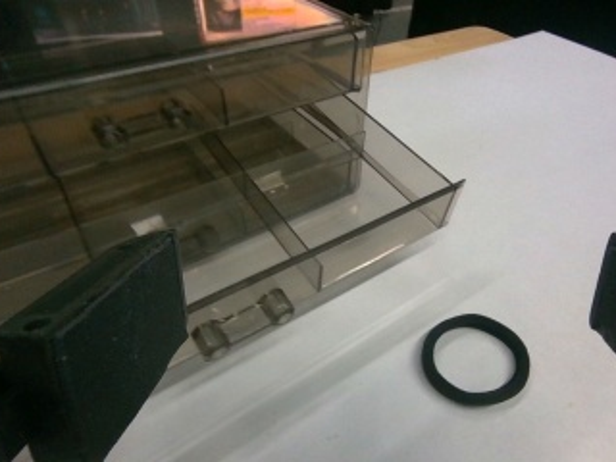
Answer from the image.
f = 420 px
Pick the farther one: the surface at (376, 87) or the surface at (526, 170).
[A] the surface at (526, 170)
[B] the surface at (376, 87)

[B]

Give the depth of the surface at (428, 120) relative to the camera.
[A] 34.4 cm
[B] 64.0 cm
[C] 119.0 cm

[A]

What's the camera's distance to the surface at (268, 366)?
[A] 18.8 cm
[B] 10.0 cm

[A]

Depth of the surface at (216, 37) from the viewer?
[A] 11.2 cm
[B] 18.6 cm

[B]

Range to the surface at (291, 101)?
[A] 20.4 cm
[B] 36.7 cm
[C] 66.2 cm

[A]

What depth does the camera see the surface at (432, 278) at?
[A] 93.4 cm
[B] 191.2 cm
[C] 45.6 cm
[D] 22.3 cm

[D]

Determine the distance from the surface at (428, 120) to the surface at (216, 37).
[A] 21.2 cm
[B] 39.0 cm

[A]

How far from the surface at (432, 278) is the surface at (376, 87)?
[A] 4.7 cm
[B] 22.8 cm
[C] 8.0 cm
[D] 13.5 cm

[B]

